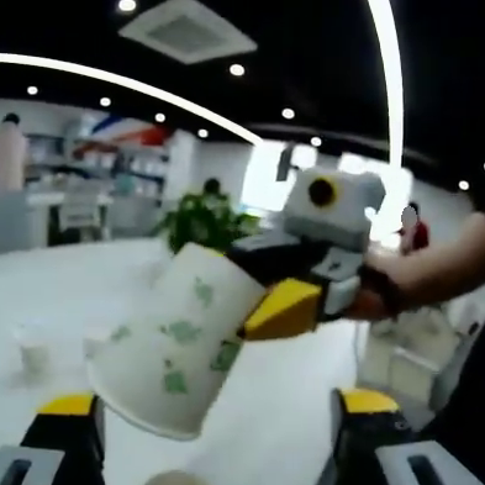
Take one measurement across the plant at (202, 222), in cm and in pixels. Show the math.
Real size: about 32.1 cm
Endpoints: (158, 225), (256, 220)
Size in the image = sqrt((256 - 158)^2 + (225 - 220)^2) = 98 px
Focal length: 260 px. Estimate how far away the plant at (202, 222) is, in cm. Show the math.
Distance from the camera = focal length * real size / size in the image = 260 * 32.1 / 98 = 85.2 cm
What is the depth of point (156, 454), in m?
0.30
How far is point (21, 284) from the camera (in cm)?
64.7
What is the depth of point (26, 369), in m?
0.33
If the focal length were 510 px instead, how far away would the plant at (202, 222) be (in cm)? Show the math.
Distance from the camera = focal length * real size / size in the image = 510 * 32.1 / 98 = 167.1 cm
